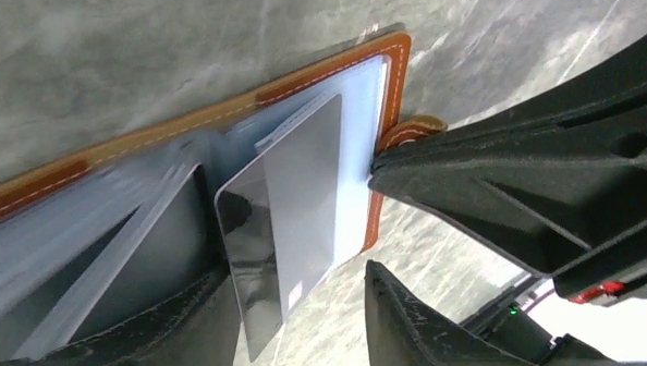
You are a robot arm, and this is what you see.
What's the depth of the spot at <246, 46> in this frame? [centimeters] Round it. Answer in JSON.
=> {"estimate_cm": 12}
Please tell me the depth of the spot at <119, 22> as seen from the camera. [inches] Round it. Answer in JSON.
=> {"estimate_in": 4}
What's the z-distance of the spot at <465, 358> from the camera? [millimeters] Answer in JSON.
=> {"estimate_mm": 72}
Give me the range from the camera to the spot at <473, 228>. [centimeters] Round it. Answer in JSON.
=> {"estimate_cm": 18}
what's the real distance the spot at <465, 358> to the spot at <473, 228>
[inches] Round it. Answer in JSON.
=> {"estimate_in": 4}
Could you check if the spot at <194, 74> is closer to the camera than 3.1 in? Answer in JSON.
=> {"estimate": false}
